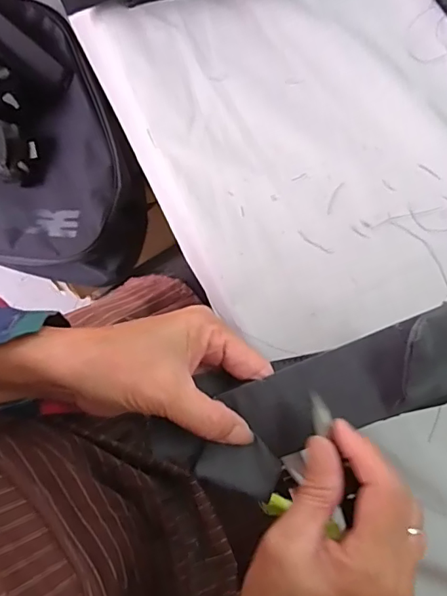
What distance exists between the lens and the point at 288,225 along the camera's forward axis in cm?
40.0

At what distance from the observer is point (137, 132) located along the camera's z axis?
0.443 meters

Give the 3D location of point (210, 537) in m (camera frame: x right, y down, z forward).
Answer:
(-0.010, 0.219, 0.426)

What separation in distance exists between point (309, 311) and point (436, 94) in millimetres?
222

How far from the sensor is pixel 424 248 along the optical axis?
0.388 meters

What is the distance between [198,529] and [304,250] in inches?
10.35

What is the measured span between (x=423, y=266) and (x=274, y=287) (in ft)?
0.385

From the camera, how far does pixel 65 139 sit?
0.867 meters

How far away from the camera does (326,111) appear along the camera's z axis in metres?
0.437

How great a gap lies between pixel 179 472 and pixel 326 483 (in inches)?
9.13

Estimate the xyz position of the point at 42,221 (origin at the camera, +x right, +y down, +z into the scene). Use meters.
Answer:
(-0.275, -0.108, 0.828)

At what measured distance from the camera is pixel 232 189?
1.361ft

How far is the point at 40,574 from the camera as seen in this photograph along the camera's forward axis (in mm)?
278

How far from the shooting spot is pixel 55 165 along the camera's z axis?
85.9cm

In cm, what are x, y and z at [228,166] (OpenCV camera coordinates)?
(0.7, -10.0, 42.1)

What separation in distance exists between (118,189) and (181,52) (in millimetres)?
352

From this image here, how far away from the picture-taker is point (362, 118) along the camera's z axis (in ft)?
1.416

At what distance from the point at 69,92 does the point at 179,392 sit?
776 millimetres
